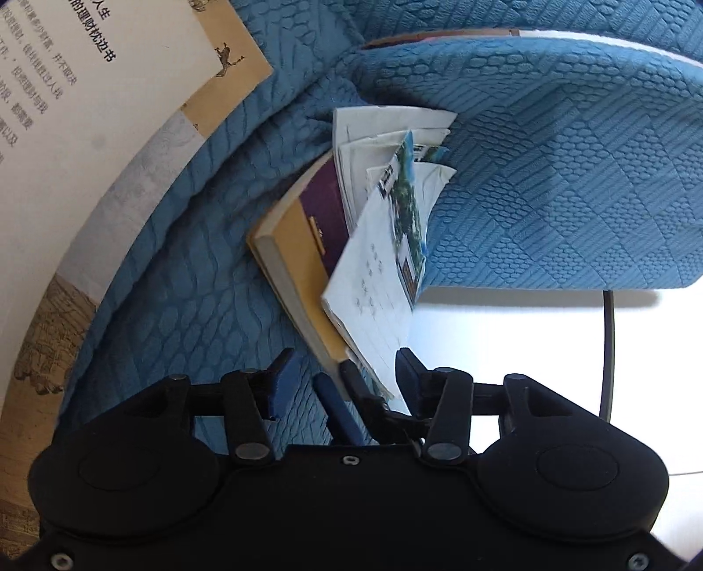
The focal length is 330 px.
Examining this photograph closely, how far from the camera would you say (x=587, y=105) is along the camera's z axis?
20.7 centimetres

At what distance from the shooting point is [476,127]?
0.940 ft

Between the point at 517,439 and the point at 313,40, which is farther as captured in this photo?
the point at 313,40

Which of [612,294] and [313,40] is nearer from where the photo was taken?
[313,40]

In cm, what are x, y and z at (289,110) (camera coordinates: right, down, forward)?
(-3.8, -10.5, 18.5)

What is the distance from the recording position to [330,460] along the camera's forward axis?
5.8 centimetres

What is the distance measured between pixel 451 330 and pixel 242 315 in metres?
0.455

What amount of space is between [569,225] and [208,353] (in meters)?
0.403

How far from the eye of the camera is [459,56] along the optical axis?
0.702ft

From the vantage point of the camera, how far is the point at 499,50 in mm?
197

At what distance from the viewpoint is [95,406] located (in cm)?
9.2

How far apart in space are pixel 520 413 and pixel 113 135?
0.144 metres

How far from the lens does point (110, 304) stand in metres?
0.099

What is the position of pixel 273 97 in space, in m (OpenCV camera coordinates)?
(-0.045, -0.105, 0.168)

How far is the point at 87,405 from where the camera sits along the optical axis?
0.089 metres

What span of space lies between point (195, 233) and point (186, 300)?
0.031 m

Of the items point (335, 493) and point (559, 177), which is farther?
point (559, 177)
